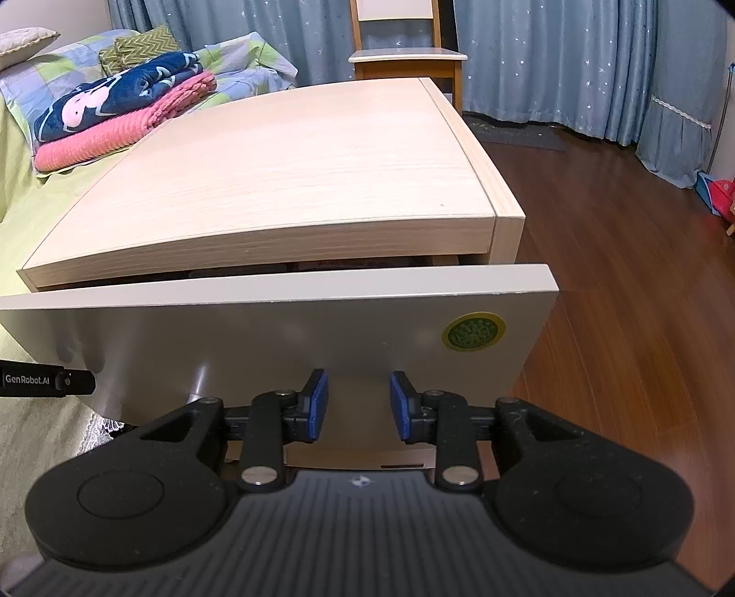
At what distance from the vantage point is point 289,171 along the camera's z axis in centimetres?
21.6

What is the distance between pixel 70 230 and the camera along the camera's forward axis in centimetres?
22.4

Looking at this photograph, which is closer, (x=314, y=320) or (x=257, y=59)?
(x=314, y=320)

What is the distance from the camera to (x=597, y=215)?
3.161 feet

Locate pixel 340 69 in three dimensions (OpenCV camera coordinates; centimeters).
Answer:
(-6.5, -105.4, 135.9)

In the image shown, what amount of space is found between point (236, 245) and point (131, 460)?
0.139 meters

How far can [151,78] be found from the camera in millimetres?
638

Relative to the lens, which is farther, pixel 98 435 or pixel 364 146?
pixel 98 435

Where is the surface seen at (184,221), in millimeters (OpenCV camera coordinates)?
(-103, -46, 190)

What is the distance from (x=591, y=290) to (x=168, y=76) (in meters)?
1.252

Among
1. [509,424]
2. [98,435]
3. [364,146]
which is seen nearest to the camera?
[509,424]

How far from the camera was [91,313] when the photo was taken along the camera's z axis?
13.1 centimetres

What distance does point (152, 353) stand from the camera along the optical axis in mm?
147

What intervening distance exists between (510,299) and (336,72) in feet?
5.387

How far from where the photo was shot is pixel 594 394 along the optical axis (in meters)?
0.561

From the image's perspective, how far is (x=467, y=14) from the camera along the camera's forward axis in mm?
1120

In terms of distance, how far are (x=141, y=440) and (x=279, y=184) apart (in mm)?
174

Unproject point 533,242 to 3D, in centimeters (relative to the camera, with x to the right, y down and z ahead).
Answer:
(50.8, -15.7, 89.4)

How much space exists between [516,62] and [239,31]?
1.318 m

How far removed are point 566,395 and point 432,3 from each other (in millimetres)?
1555

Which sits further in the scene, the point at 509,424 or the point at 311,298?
the point at 311,298

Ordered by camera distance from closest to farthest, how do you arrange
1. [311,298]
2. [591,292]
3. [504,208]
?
[311,298], [504,208], [591,292]

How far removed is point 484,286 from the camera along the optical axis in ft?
0.376
